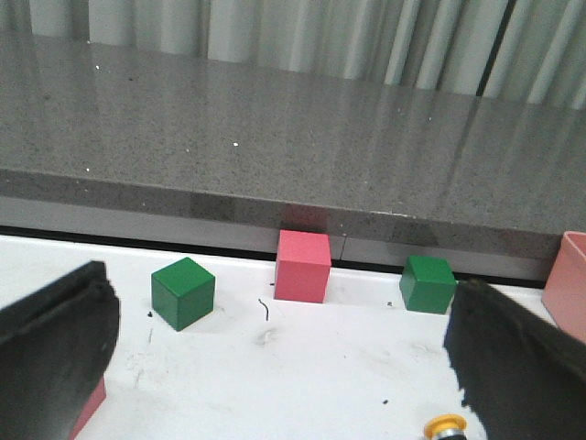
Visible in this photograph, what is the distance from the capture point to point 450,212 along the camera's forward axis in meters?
0.57

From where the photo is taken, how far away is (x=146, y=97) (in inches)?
30.61

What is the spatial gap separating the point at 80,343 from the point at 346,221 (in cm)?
47.9

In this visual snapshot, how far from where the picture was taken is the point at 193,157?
60.6cm

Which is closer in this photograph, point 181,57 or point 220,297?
point 220,297

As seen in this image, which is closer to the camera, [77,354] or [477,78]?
[77,354]

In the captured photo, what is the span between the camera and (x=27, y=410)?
70 millimetres

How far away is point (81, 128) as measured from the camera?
0.64 m

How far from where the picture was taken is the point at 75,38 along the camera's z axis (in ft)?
3.52

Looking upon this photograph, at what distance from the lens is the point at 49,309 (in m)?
0.07

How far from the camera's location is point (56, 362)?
0.08 metres

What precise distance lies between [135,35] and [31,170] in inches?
25.78

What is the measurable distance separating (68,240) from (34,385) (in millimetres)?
555

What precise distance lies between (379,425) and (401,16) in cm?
89.0

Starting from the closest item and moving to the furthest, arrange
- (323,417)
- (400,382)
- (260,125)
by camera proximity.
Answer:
1. (323,417)
2. (400,382)
3. (260,125)

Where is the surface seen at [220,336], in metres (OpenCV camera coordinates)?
(-0.076, 0.142, 0.467)

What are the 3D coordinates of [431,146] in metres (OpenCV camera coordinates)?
(0.233, -0.090, 0.759)

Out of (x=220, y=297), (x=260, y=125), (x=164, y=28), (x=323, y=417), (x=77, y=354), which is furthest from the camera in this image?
(x=164, y=28)

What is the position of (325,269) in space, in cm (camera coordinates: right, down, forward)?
(3.5, 7.7, 50.0)

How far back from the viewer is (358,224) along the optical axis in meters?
0.55

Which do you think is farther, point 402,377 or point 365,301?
point 365,301

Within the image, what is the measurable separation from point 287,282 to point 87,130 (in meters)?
0.36

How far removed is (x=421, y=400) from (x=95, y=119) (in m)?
0.57
